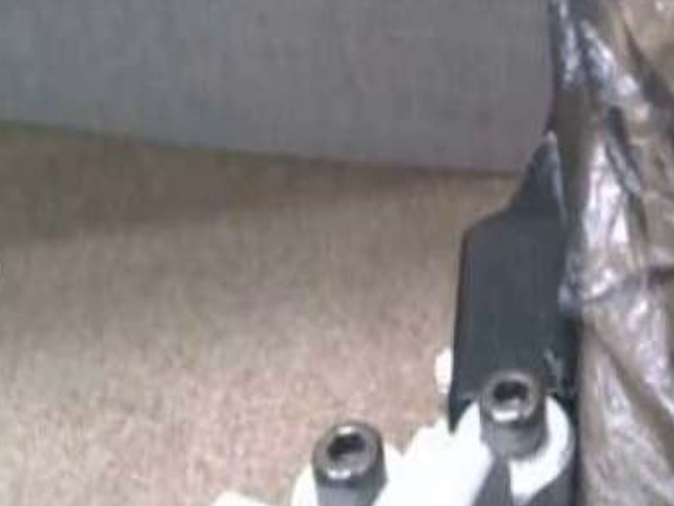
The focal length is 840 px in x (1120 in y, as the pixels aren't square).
**So how far away from us is the surface at (6,92) in this picture?**
23.0 inches

**So how far away from us is the surface at (36,100) in this picture?**
23.1 inches

**So how far away from us is the surface at (59,319) in this picture?**
21.8 inches

**So how far away from us is the surface at (301,169) in this picture?**
23.3 inches

**So how far away from us is the surface at (360,38) in this picture?**
19.8 inches

**So how far away from us is the surface at (480,19) in this picture?**
18.8 inches

**Give the depth of the surface at (40,197) relative to the camera.**
23.1 inches

**In three-dimensional space, how far apart are the surface at (360,38) and the surface at (480,19)?**
2.9 inches

